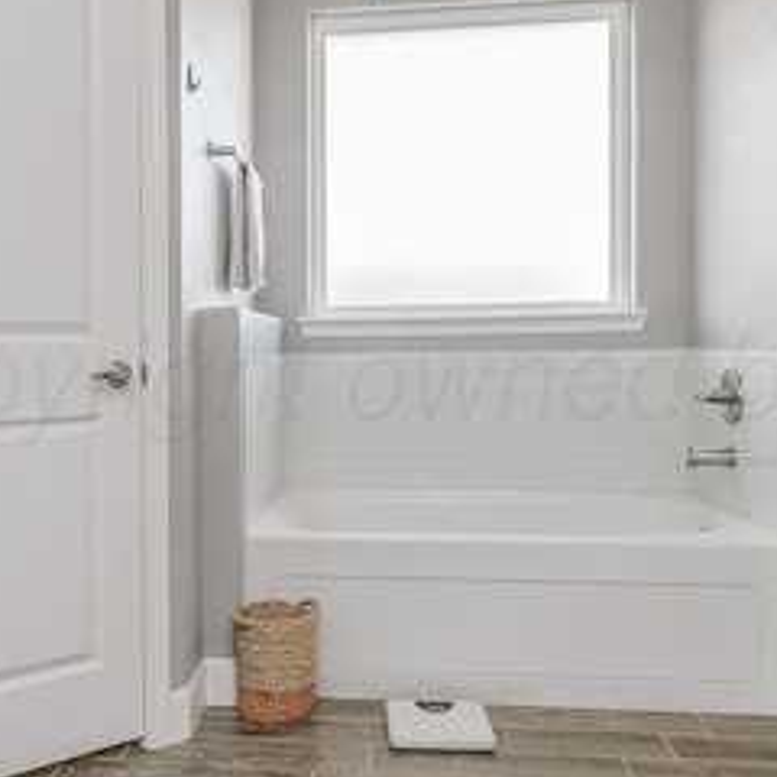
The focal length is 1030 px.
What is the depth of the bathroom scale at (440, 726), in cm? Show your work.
Edges: (385, 725), (492, 726)
Physical span ≈ 26.4 cm
Apparent span = sqrt((492 - 385)^2 + (726 - 725)^2) = 107 px
Depth = focal length * physical span / apparent span = 1030 * 26.4 / 107 = 254.1 cm
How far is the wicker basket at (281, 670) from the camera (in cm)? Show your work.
Edges: (275, 599), (275, 726)
Physical span ≈ 32.5 cm
Apparent span = 726 - 599 = 127 px
Depth = focal length * physical span / apparent span = 1030 * 32.5 / 127 = 263.6 cm
